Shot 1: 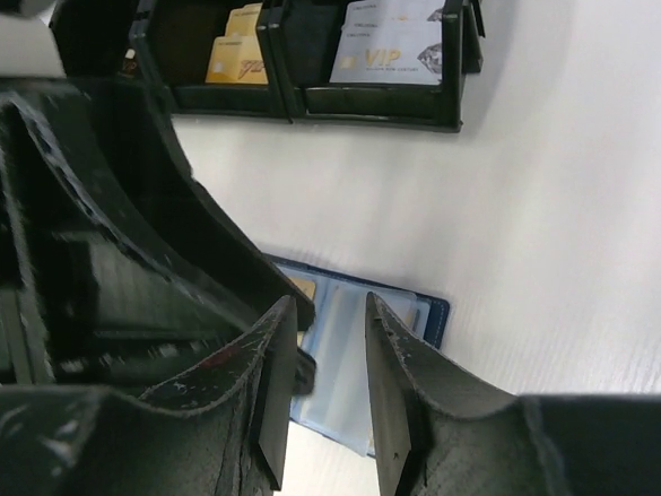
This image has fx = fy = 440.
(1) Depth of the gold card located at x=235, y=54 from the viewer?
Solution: 0.373m
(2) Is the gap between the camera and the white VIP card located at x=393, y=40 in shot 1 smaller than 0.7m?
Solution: Yep
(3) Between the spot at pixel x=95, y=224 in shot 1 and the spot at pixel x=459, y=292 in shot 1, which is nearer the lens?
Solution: The spot at pixel x=95, y=224 in shot 1
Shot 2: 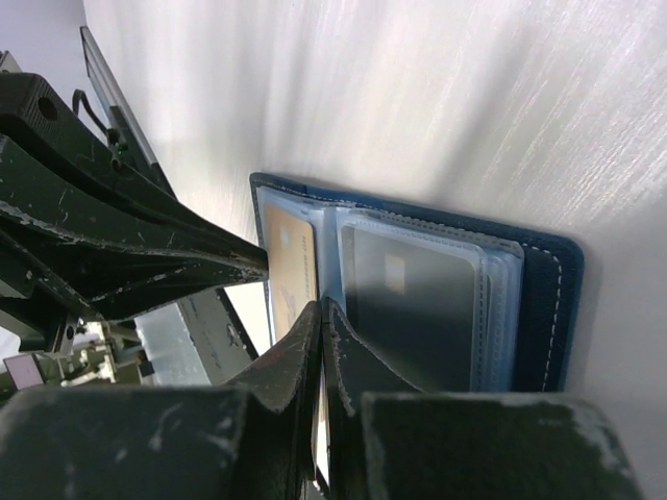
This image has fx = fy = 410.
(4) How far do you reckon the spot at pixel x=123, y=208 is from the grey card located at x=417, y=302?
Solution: 0.120m
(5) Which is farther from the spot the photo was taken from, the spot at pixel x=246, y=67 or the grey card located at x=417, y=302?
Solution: The spot at pixel x=246, y=67
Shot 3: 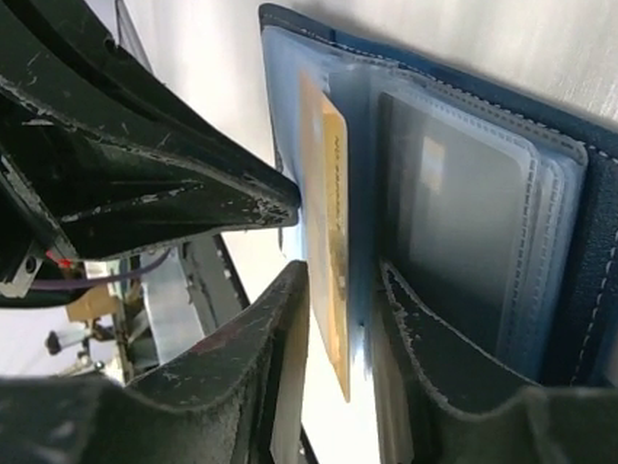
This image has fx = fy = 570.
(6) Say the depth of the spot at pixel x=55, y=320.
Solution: 3.429m
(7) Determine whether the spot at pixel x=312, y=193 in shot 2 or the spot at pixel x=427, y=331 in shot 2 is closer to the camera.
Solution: The spot at pixel x=427, y=331 in shot 2
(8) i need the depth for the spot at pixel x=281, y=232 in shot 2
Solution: 0.173m
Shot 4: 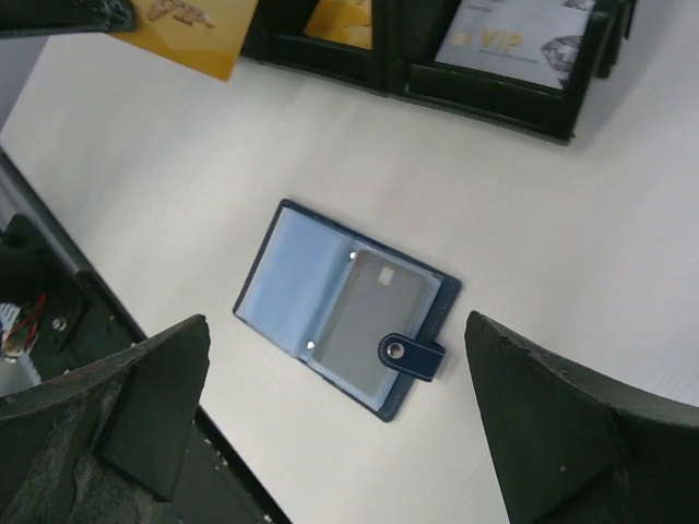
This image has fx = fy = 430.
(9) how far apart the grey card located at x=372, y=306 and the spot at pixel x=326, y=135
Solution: 0.145m
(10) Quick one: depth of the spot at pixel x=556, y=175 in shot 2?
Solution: 0.083m
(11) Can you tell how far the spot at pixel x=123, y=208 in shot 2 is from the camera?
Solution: 0.160m
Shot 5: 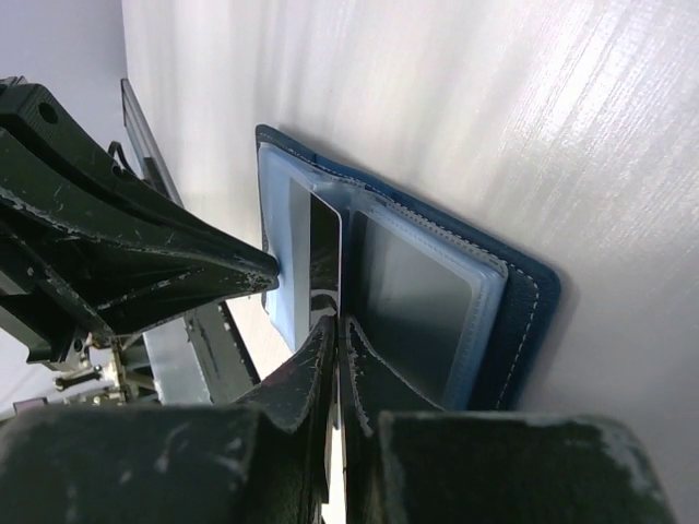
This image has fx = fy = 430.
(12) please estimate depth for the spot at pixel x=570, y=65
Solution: 0.082m
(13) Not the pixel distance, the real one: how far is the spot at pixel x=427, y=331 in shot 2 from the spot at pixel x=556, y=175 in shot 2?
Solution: 0.051m
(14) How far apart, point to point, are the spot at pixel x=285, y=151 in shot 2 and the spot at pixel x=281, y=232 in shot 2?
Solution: 0.035m
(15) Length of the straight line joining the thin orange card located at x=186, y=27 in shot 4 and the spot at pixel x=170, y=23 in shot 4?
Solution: 0.008m
